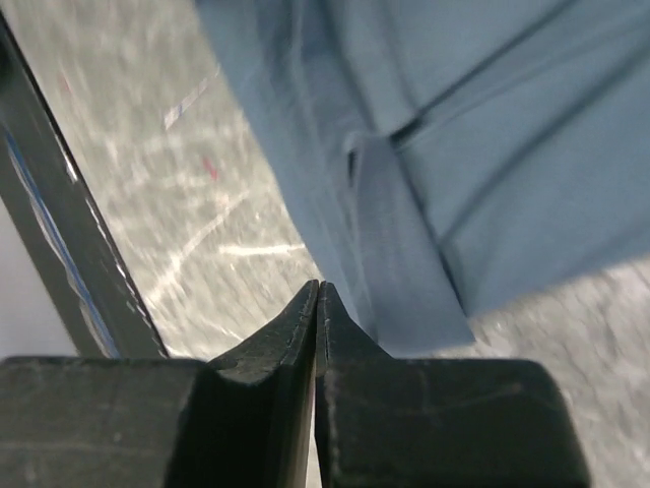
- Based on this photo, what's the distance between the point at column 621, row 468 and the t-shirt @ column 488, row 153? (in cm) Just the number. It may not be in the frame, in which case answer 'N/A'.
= 16
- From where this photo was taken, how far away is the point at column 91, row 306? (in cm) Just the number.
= 36
